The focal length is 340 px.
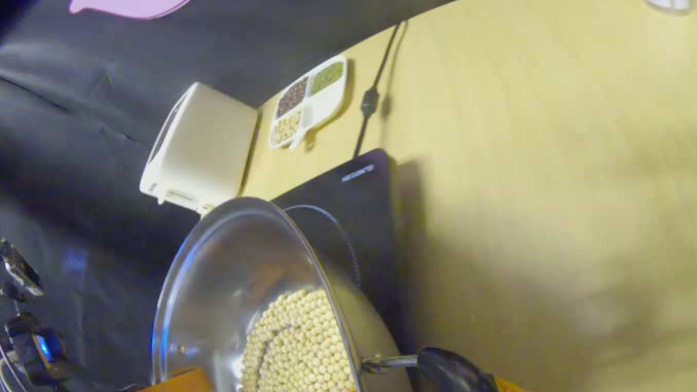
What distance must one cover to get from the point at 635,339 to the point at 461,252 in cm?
16.1

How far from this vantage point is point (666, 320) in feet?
0.406

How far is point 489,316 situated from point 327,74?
0.436 metres

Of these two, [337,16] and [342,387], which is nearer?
[342,387]

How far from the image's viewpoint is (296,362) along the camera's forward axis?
0.679 feet

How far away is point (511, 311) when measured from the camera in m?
0.207

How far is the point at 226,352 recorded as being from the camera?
258 millimetres

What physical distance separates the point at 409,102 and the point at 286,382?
340 millimetres

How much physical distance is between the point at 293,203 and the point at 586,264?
0.272m

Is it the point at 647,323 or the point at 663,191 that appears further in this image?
the point at 663,191

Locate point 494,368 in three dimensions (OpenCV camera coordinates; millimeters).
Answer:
(104, 145, 195)

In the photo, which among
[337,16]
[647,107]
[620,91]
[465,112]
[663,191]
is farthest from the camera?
[337,16]

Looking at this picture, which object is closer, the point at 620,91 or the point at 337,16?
the point at 620,91

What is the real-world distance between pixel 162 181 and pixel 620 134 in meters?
0.560

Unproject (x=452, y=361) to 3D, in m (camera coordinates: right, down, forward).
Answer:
(0.032, 0.060, 0.090)

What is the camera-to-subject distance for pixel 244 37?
47.5 centimetres

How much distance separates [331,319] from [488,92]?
278 mm

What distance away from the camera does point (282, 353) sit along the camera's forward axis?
0.724ft

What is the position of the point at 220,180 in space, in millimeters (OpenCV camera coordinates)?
(-210, -35, 510)

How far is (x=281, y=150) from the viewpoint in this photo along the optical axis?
0.500m

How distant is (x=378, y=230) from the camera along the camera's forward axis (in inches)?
10.03

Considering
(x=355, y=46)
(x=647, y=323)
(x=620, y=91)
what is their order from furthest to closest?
(x=355, y=46) → (x=620, y=91) → (x=647, y=323)

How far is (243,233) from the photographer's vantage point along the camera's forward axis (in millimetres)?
232
